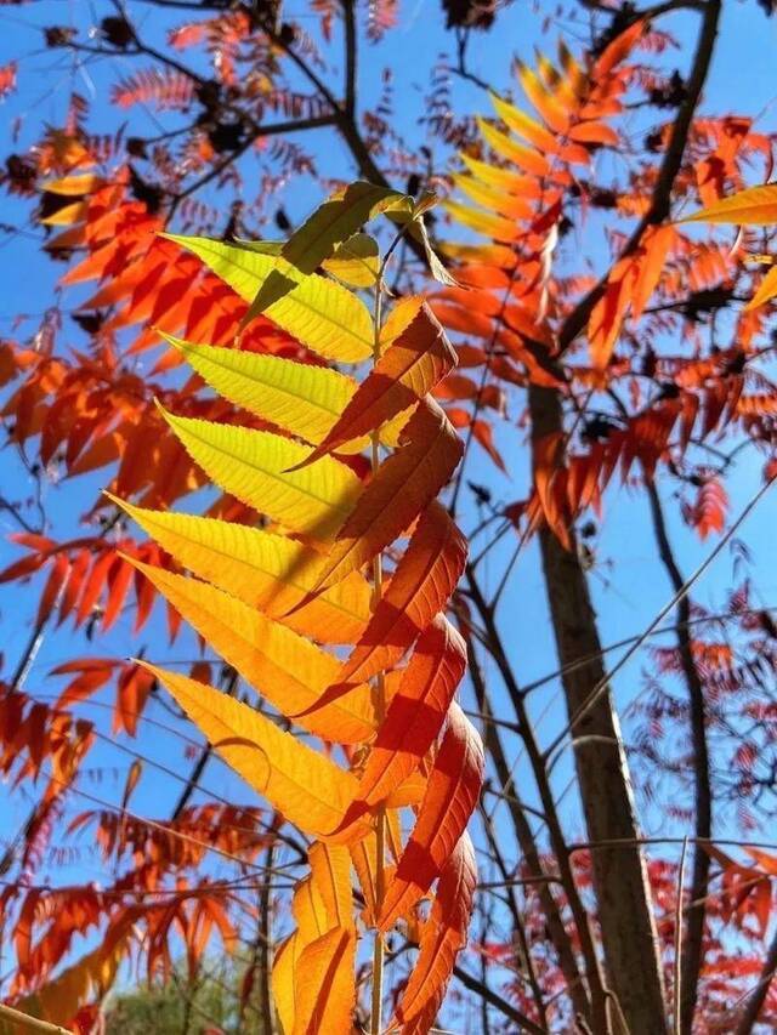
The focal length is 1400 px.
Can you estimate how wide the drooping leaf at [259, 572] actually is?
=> Roughly 2.7 centimeters
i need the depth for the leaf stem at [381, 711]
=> Roughly 51.4 centimeters
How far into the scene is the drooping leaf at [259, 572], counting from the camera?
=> Roughly 49.6 centimeters
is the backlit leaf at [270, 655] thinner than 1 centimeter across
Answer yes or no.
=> No
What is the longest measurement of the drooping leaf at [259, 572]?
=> Roughly 10.2 centimeters
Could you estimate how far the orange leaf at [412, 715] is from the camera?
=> Roughly 47.1 centimeters
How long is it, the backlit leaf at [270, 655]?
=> Roughly 10.4 centimeters
